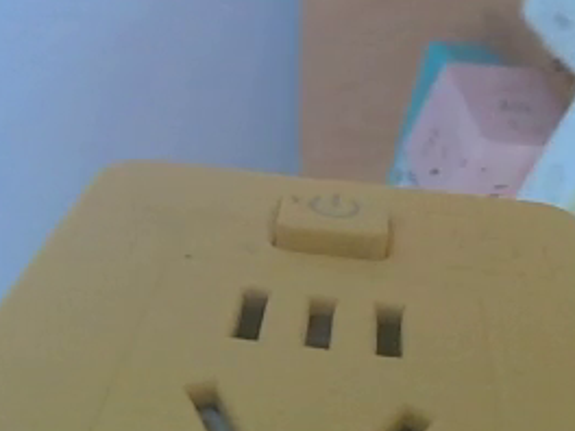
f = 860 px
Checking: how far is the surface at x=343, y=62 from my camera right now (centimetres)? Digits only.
68.2
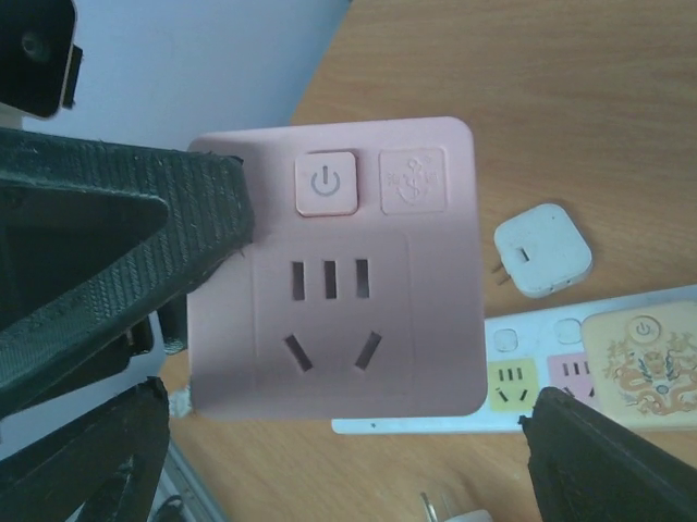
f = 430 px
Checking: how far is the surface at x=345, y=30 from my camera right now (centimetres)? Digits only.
60.5
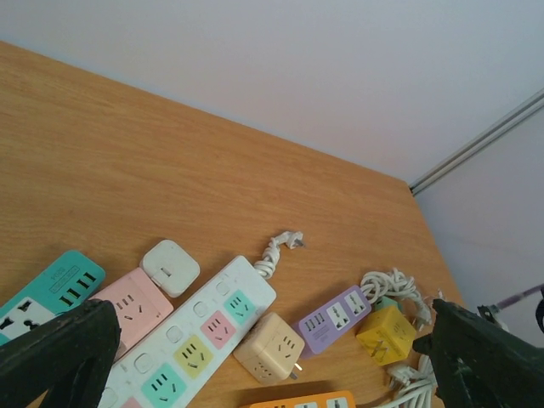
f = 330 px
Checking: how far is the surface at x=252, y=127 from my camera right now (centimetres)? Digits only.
70.3
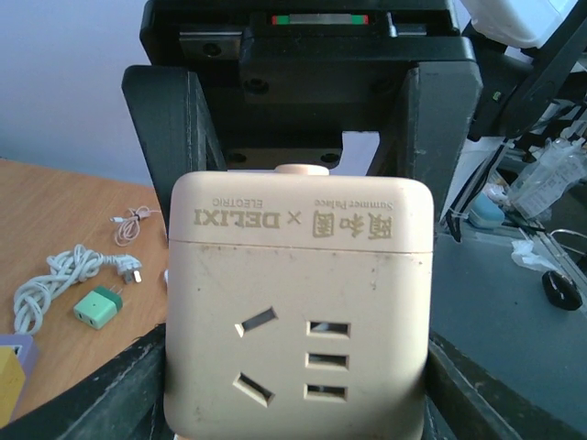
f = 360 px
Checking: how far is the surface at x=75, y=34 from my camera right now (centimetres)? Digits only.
60.2
